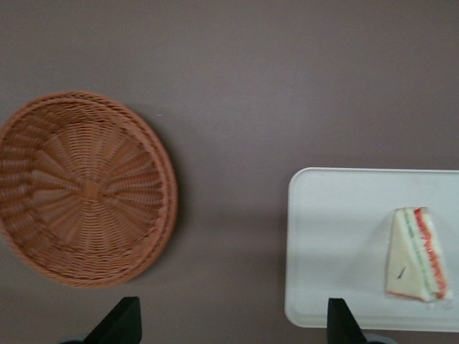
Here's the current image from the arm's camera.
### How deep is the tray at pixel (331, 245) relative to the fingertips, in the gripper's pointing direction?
340 millimetres

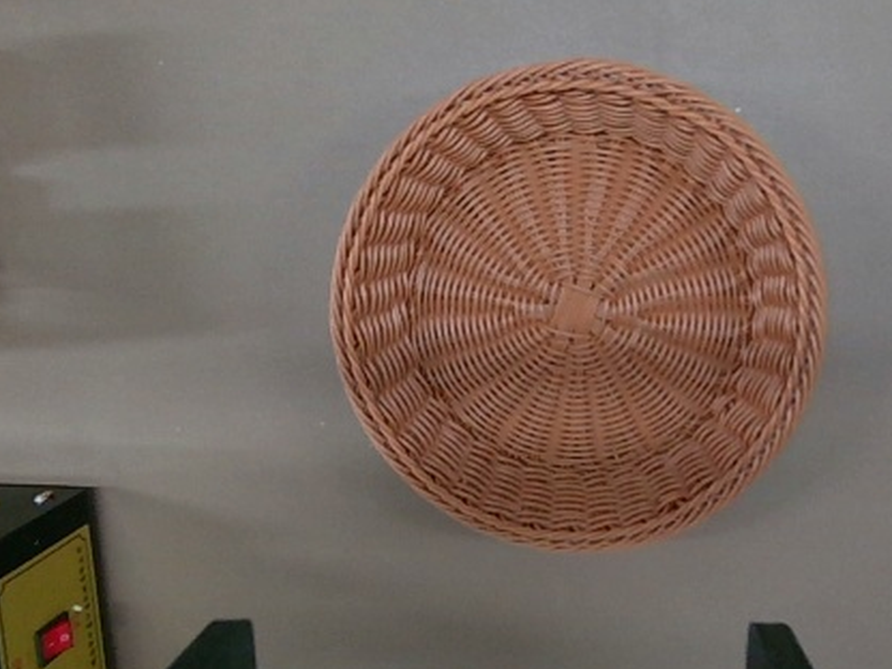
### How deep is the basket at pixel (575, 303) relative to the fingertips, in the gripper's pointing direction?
380 millimetres

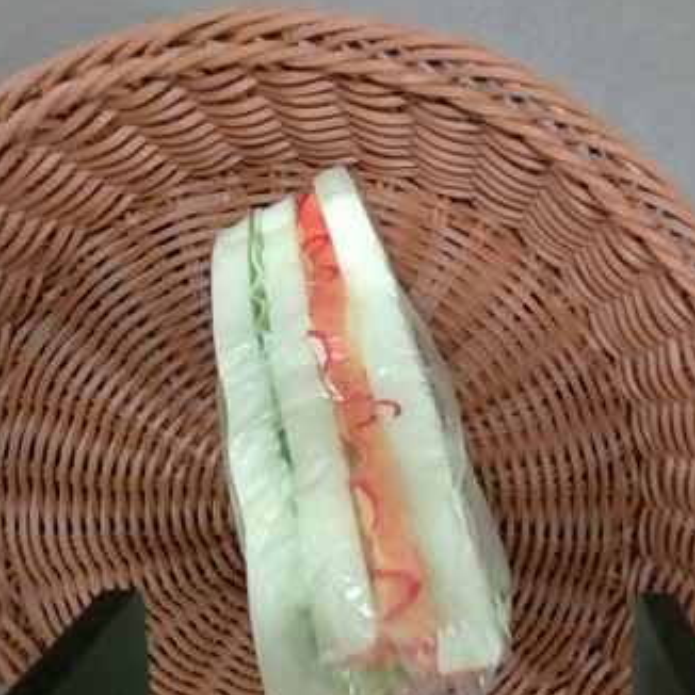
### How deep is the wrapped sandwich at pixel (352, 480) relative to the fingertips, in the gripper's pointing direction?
21 millimetres

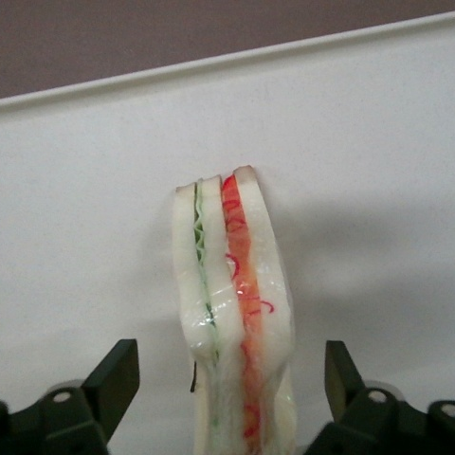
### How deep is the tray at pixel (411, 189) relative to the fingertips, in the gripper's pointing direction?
69 millimetres

